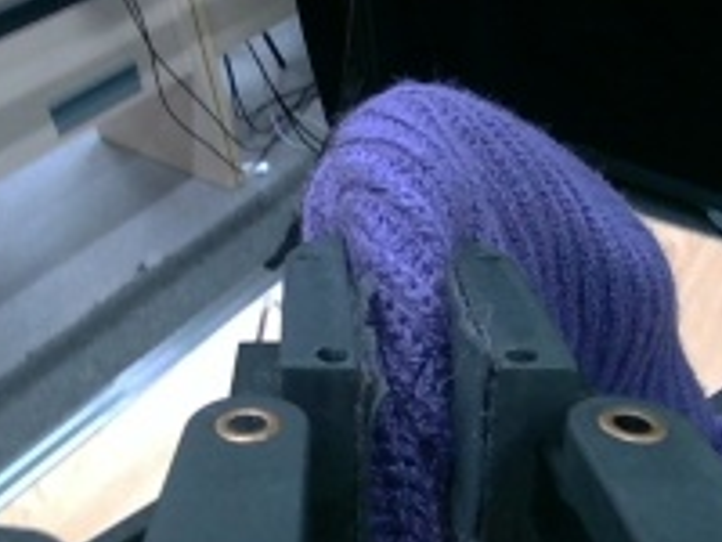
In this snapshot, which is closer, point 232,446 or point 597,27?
point 232,446

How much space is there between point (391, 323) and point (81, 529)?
1.545ft

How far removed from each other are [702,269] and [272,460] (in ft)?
2.031

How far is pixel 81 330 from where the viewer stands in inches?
59.60

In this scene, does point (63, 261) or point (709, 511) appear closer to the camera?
point (709, 511)

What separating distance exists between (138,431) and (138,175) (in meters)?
1.479

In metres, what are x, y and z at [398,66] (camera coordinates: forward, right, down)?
(1.606, 0.075, -0.418)

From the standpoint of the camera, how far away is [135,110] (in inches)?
74.52

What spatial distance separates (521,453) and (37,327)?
1602mm

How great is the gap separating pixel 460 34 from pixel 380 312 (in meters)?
1.722

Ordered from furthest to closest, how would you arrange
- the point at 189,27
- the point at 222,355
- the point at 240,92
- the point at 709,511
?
1. the point at 240,92
2. the point at 189,27
3. the point at 222,355
4. the point at 709,511

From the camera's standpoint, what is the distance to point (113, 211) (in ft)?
5.976

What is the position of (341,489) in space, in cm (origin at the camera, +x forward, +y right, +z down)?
(8.1, -0.2, 2.2)

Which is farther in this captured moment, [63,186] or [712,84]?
[63,186]

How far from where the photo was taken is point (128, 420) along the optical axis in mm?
564

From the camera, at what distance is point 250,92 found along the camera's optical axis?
2190mm

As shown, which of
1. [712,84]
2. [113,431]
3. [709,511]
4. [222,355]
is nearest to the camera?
[709,511]

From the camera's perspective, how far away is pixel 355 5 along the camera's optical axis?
4.941 ft

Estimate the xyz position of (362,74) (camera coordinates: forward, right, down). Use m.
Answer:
(1.579, 0.001, -0.397)

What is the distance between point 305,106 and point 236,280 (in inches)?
27.67

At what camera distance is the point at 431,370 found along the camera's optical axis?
93mm

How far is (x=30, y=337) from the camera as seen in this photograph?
4.963ft

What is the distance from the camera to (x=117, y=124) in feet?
6.533
